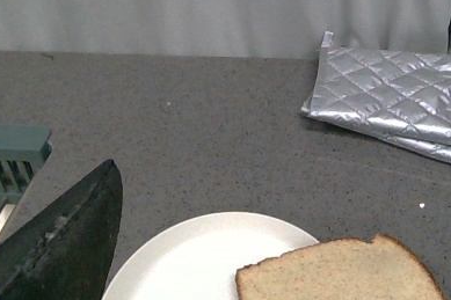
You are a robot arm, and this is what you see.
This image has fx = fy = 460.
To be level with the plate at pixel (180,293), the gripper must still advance 14 centimetres.
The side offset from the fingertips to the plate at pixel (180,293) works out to 7 centimetres to the left.
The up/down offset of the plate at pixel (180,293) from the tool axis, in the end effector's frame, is 24 centimetres down.
